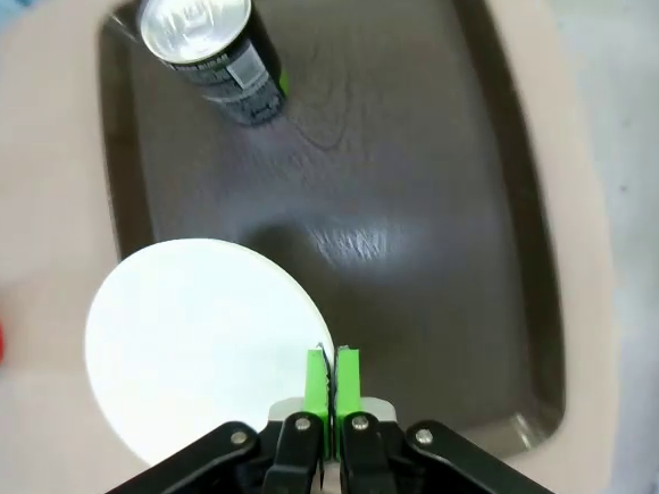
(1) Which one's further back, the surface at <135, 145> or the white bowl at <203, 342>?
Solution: The surface at <135, 145>
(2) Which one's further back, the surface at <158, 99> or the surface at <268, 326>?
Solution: The surface at <158, 99>
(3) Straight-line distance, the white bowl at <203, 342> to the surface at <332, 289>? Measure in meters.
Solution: 0.125 meters
